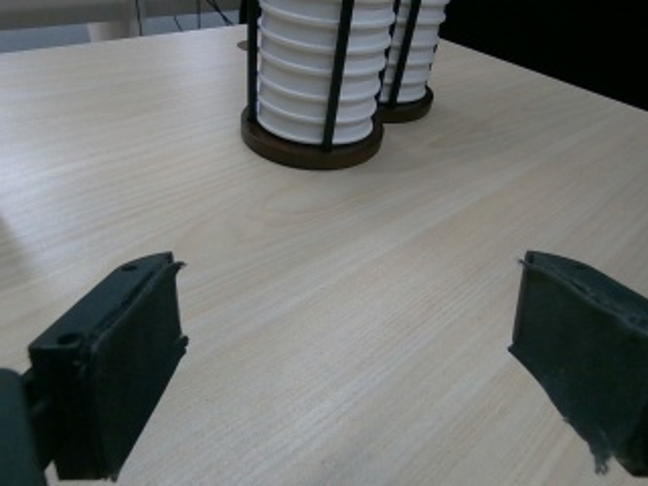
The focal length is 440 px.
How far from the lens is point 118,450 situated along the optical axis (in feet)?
0.233

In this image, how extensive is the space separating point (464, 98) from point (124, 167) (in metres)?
0.321

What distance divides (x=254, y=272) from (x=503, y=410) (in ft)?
0.405

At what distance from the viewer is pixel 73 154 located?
10.86 inches

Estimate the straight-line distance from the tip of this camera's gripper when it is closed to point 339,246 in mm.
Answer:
124

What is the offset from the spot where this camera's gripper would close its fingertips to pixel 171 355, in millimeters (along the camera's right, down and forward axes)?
(-39, 16, -22)

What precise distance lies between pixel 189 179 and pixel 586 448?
0.239 metres

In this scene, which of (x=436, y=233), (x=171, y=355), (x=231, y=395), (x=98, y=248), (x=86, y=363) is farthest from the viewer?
(x=436, y=233)

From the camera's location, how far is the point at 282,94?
0.276 metres

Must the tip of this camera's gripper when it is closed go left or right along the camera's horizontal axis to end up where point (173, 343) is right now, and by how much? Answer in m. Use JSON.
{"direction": "left", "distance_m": 0.039}

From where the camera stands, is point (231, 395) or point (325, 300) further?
point (325, 300)

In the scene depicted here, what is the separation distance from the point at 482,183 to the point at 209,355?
0.734ft

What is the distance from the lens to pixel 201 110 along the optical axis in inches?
13.57

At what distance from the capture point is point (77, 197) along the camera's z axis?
9.56 inches

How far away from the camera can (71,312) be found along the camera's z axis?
0.071 m

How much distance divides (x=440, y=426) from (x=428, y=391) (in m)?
0.014

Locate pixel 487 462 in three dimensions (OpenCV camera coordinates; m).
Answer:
(0.058, 0.078, 0.156)

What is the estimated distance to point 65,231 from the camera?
0.220 m

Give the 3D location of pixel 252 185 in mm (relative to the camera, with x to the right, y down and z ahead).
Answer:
(-45, -36, 272)

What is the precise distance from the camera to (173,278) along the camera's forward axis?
9.2 cm

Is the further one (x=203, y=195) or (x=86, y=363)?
(x=203, y=195)

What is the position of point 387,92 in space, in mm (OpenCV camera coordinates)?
(51, -121, 353)

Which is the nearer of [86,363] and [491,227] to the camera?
[86,363]

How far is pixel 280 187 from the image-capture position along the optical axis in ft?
0.901

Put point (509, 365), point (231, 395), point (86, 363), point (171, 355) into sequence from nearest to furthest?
point (86, 363) < point (171, 355) < point (231, 395) < point (509, 365)

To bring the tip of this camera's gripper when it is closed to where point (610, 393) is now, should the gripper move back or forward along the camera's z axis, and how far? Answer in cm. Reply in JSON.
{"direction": "back", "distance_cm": 4.0}

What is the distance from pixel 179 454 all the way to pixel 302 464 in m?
0.041
